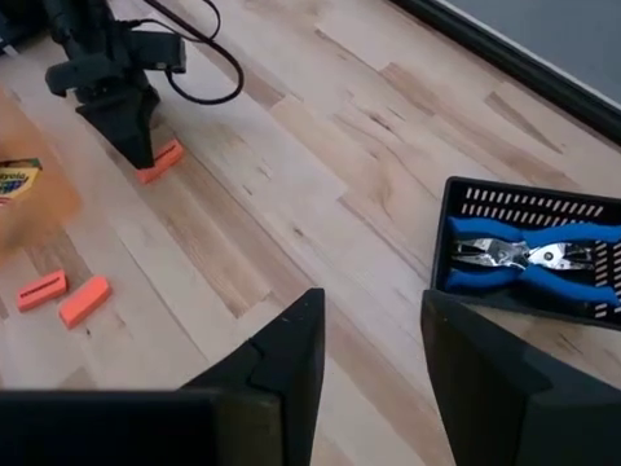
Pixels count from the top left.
What distance is pixel (347, 330) from the camera at, in centimeters? Roughly is fine. Answer: 39 centimetres
Estimate the real-world distance between pixel (347, 330) and pixel (113, 214). I need it in centimeters. Roughly is fine. Answer: 30 centimetres
What's the depth to pixel (391, 165), in centimeters? Roughly is fine. Answer: 45 centimetres
What depth does the camera see pixel (181, 47) at, in centimeters? Roughly is fine. Answer: 46 centimetres
Tell me which of pixel (113, 214) and pixel (578, 325) sits nearer to the lens. Answer: pixel (578, 325)
I want to know how far pixel (318, 65) is from the camera. I need it in centimeters. Roughly is fine. Answer: 52 centimetres
how far away is pixel (391, 249) from the camera in this shot
I need it in centimeters. Roughly is fine. Answer: 41 centimetres
